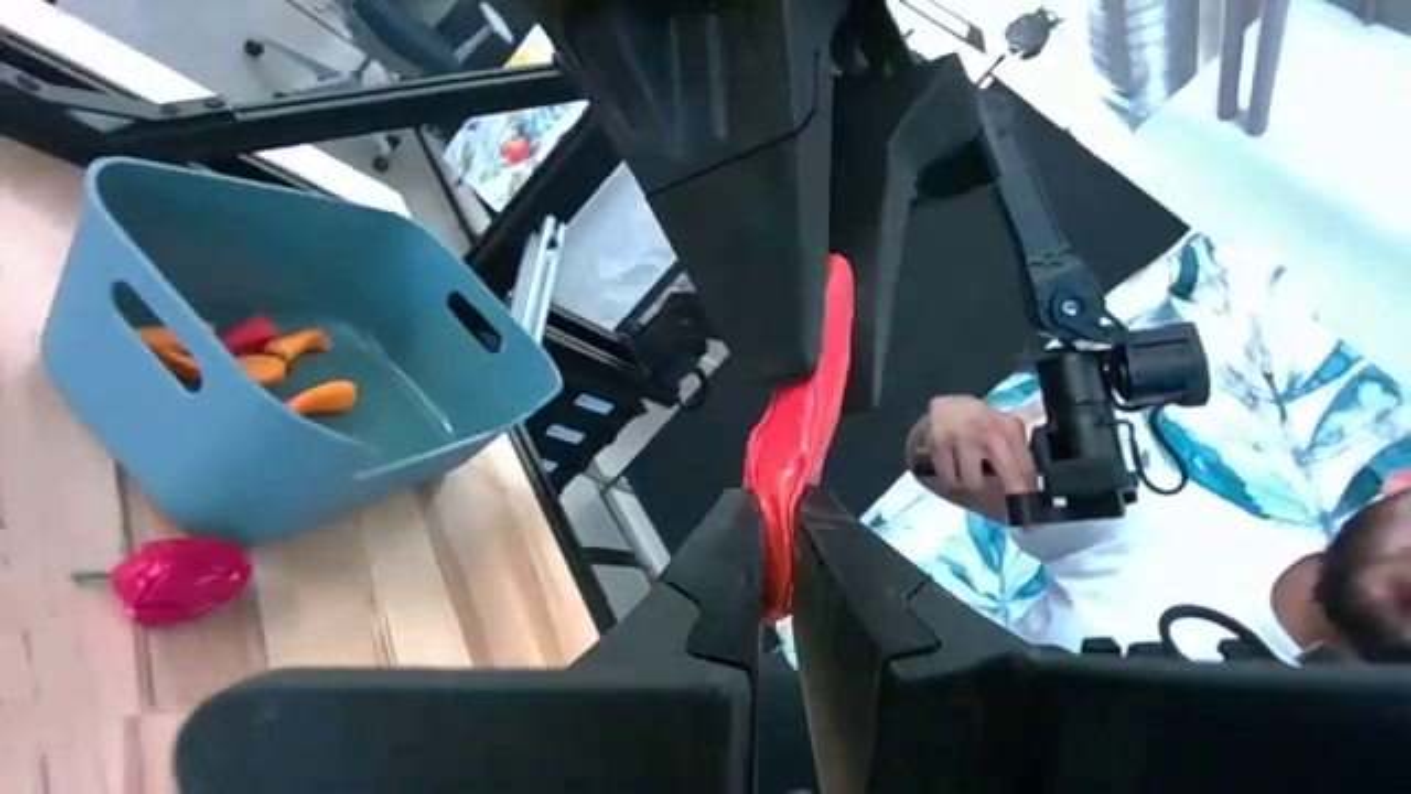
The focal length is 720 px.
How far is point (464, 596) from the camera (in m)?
0.35
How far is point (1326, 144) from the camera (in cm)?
194.9
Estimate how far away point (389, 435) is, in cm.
38.6
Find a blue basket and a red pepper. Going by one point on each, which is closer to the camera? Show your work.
Blue basket: pixel (203, 250), depth ~ 31.4 cm
Red pepper: pixel (184, 574), depth ~ 23.1 cm
Depths: 23.1 < 31.4
Closer to the camera: red pepper
